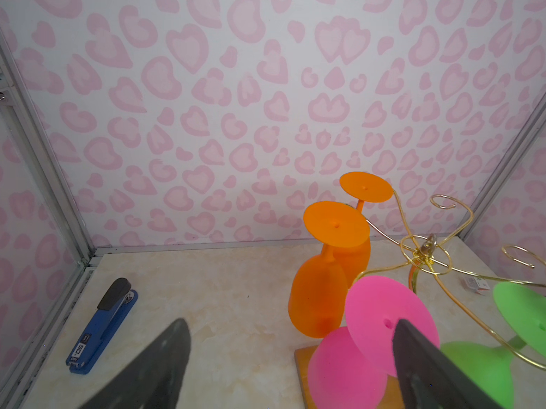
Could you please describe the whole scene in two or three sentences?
A pale surface is enclosed by walls covered in a pink heart pattern, with metal framing at the corners. A blue and black stapler lies on the left, while brightly coloured goblet-like items in orange, pink and green stand upside down on the right around a curly gold wire rack. Dark gripper fingers show at the bottom edge.

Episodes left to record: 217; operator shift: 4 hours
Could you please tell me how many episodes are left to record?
217 episodes

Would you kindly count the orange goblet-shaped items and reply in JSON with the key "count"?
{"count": 2}

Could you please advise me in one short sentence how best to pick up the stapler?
Grip it gently across the middle of its narrow body and lift it straight up.

Compared to 8cm, is the blue stapler located at (101, 330) wider? Yes or no?
No

